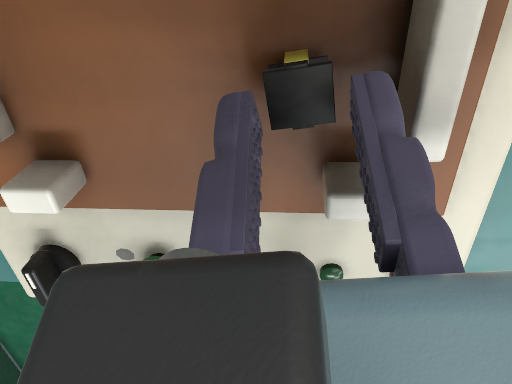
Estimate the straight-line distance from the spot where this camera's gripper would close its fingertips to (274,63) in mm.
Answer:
19

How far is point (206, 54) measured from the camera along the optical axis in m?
0.127

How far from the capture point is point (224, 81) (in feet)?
0.432

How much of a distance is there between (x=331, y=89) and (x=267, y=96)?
20 millimetres

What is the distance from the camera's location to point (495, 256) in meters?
0.239

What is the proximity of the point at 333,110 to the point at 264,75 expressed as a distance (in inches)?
0.96

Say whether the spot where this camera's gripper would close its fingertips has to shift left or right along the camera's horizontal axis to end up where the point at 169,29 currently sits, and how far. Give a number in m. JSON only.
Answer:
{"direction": "left", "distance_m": 0.031}

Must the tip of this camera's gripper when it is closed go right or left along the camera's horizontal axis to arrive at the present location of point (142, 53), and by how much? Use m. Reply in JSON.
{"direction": "left", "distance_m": 0.042}

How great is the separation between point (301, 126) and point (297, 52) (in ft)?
0.080

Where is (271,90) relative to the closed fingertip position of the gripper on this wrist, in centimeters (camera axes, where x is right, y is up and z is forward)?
(0.4, 0.5, -0.4)

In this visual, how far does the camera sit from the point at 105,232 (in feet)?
0.610

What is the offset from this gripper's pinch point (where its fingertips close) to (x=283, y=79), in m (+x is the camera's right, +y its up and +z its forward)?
(0.007, 0.007, -0.006)

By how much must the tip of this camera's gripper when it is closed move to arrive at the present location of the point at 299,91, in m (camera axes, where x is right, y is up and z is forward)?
(0.012, 0.004, -0.005)

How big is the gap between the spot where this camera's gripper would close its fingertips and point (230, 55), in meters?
0.026

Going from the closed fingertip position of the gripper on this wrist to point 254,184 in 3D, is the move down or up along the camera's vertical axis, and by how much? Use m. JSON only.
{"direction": "down", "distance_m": 0.025}

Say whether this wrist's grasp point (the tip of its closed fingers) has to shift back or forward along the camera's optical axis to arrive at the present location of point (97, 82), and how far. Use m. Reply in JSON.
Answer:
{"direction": "forward", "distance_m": 0.021}

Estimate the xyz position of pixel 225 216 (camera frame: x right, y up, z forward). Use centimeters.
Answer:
(-0.7, -0.6, 8.4)

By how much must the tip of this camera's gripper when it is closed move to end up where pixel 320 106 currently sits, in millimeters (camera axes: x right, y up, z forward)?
(19, 0, -3)

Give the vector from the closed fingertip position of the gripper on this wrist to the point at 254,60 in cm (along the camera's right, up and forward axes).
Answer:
(-0.2, 1.9, 1.1)

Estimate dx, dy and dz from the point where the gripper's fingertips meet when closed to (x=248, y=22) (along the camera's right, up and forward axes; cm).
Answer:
(-0.4, 3.0, 0.4)
